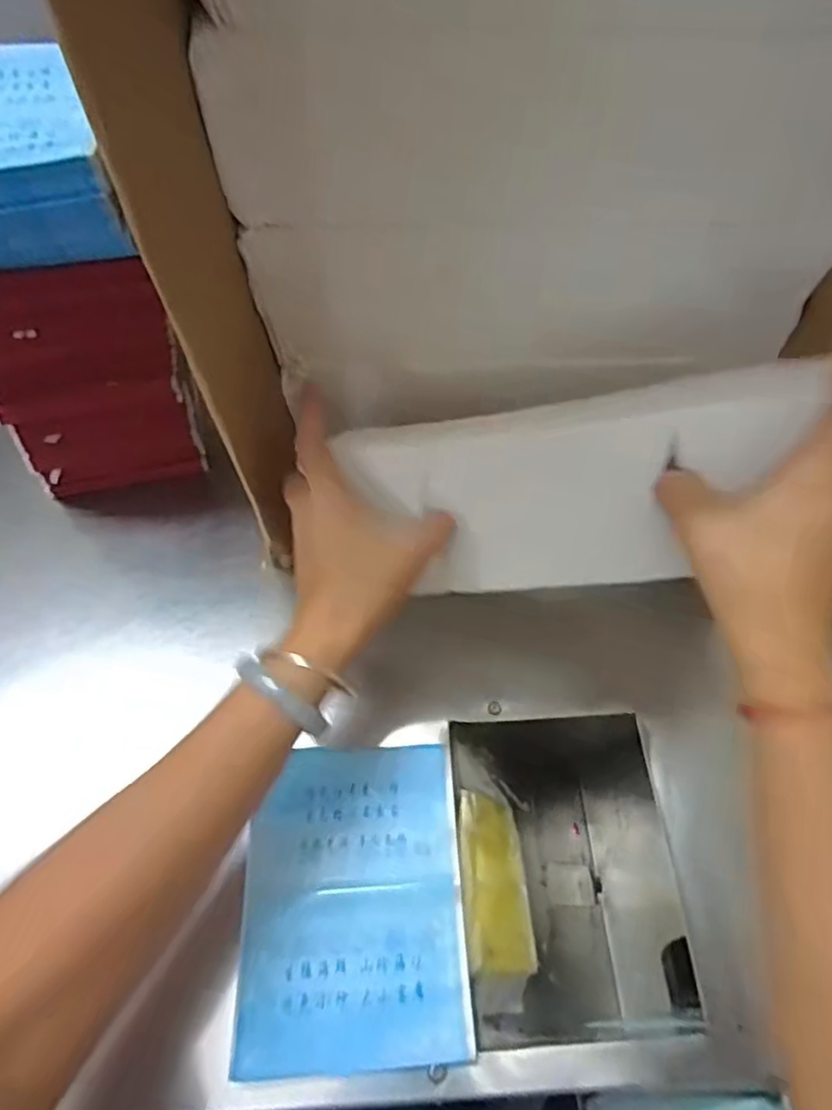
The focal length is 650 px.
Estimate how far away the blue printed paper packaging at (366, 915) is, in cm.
37.5
